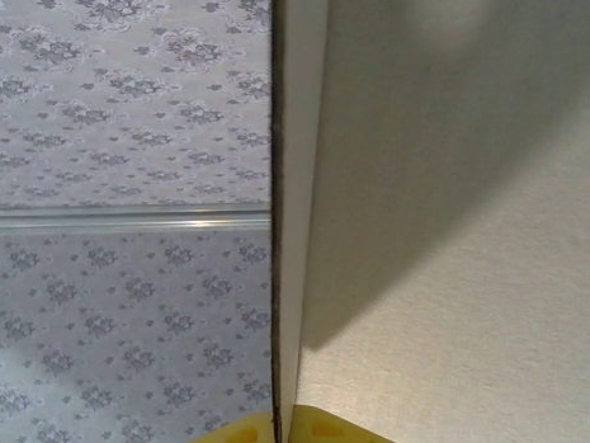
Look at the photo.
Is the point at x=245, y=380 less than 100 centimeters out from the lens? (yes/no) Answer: Yes.
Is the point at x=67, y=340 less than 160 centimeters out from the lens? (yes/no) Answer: Yes.
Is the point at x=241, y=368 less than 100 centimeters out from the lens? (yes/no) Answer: Yes.
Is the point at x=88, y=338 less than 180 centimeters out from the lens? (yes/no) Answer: Yes.
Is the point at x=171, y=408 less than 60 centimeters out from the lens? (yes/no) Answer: No.
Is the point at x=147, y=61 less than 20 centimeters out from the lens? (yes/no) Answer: No.
